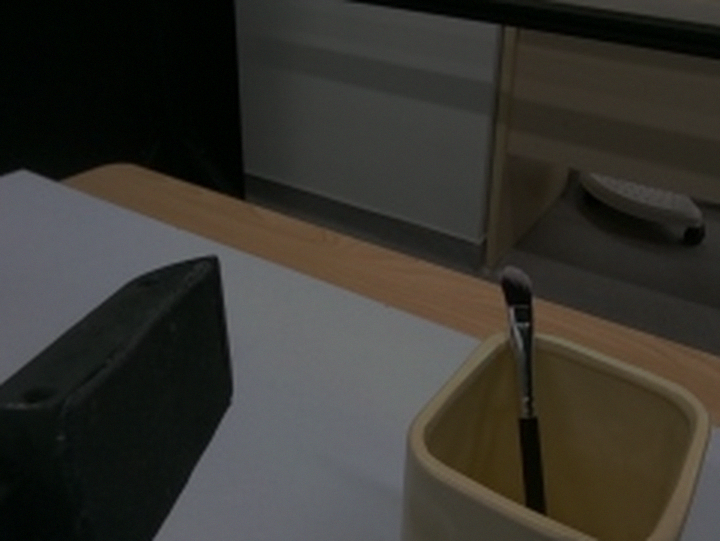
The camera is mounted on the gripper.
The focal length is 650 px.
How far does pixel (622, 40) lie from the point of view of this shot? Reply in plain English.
92.0 centimeters.
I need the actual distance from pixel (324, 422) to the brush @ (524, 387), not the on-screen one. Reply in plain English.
Just about 15.5 centimeters.
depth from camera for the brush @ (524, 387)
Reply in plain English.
22.5 centimeters or so.
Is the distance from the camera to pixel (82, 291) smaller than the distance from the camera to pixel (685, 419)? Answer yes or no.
no
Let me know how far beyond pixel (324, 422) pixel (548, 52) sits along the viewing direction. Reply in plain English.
Pixel (548, 52) is 97.1 centimeters farther back.
